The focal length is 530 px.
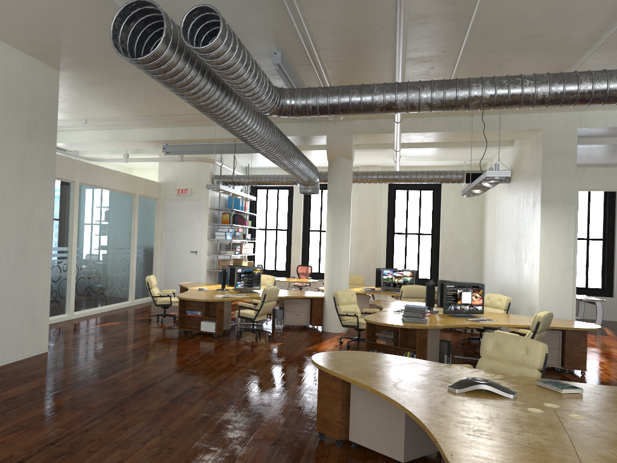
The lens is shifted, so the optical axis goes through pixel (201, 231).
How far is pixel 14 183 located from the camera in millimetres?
7551

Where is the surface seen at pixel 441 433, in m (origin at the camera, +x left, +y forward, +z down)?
(-1.45, 3.24, 1.23)

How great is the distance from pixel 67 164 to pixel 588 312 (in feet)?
49.2

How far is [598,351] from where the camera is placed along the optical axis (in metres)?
10.3

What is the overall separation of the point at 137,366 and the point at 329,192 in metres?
5.98

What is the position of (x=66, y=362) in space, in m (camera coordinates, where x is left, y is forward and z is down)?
(1.97, 7.79, 1.90)

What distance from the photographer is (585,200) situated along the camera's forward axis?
23.2 meters

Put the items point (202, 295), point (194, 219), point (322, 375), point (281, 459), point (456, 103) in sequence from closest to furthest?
point (281, 459), point (322, 375), point (456, 103), point (202, 295), point (194, 219)

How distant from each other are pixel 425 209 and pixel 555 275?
1508cm

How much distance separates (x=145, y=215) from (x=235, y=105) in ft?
29.9

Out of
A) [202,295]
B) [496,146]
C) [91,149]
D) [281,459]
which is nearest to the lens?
[281,459]

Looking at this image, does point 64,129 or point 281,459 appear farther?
point 64,129

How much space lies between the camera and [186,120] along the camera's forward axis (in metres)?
11.6

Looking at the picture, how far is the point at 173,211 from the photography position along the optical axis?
1585cm

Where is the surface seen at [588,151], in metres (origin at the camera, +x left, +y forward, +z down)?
(-9.67, 13.34, -2.01)

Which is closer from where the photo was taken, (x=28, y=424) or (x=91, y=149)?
(x=28, y=424)

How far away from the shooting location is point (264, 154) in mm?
8893

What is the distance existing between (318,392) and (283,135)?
5.10 metres

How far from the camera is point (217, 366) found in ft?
25.8

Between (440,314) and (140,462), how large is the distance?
6504 mm

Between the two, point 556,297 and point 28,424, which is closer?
point 28,424

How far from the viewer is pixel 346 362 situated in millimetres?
5126

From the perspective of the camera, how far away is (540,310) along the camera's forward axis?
979cm
